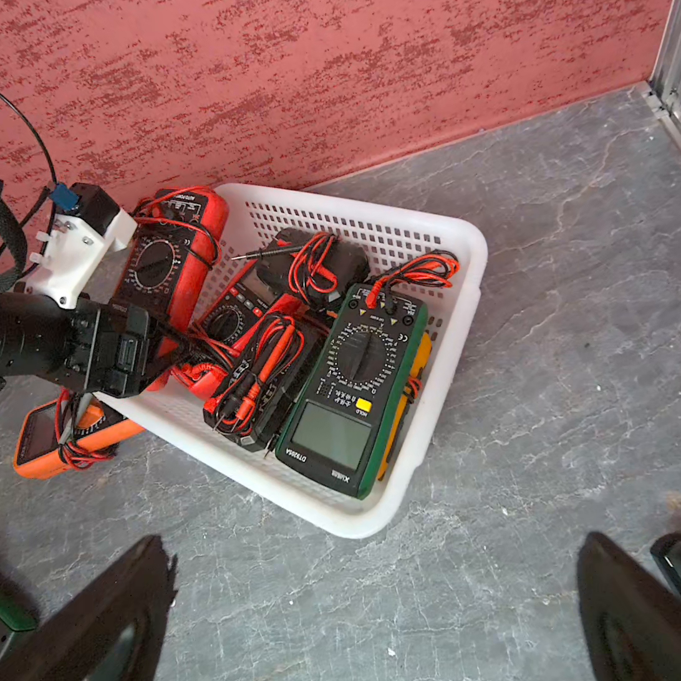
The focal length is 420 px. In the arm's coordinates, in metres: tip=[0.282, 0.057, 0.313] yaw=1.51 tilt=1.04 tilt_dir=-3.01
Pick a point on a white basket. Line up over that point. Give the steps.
White basket: pixel (396, 234)
Spot straight below the gripper: (478, 590)
Gap right in the image: about -0.037 m
Gap up in the image: about 0.282 m
Image right, in the arm's axes = (cos(yaw), sin(yaw)) = (cos(1.51), sin(1.51)) = (0.061, 0.998)
Image up, in the arm's axes = (-sin(yaw), cos(yaw)) = (-0.998, 0.061)
Move = gap right * image right + gap up * image up = -0.037 * (0.061, 0.998) + 0.282 * (-0.998, 0.061) = (-0.284, -0.020) m
Target = tip + move = (0.282, 0.057) + (-0.284, -0.020) = (-0.002, 0.037) m
Distance to move = sqrt((-0.284)^2 + (-0.020)^2) = 0.285 m
Lined up before moving (within 0.02 m)? 0.285 >= 0.02, so no
